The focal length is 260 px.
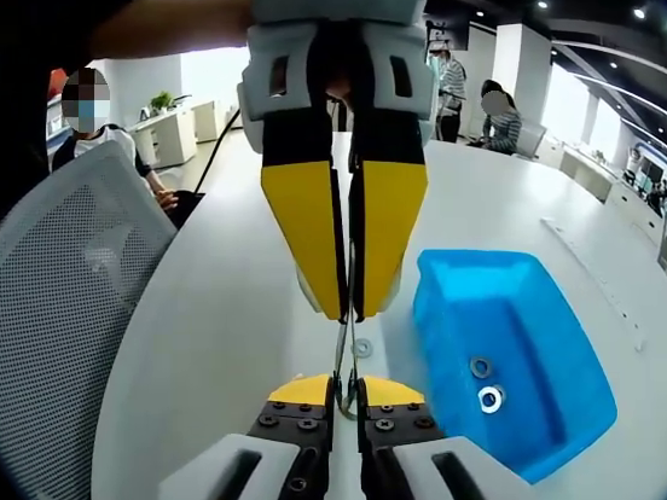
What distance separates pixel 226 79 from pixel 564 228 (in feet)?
15.355

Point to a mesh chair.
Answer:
(58,282)

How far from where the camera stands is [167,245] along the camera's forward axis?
0.274 m

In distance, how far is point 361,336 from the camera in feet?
0.593

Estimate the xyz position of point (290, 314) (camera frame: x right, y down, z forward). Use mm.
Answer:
(-34, 51, 196)

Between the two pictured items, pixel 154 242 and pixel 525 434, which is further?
pixel 154 242

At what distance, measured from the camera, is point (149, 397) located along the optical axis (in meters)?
0.126

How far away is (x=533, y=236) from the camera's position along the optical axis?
29.9 centimetres

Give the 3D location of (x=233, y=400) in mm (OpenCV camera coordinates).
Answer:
(-67, 97, 137)

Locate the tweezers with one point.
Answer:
(341,352)

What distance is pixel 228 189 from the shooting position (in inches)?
14.99

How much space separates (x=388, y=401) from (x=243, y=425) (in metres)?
0.101

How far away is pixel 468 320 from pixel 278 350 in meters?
0.153

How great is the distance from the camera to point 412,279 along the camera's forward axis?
0.229 meters

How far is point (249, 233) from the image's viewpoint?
0.282 m

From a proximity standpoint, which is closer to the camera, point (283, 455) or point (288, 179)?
point (283, 455)

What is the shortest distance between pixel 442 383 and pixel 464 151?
69.8 cm

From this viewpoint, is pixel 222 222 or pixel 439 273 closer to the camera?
pixel 439 273

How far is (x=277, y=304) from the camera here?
20.4cm
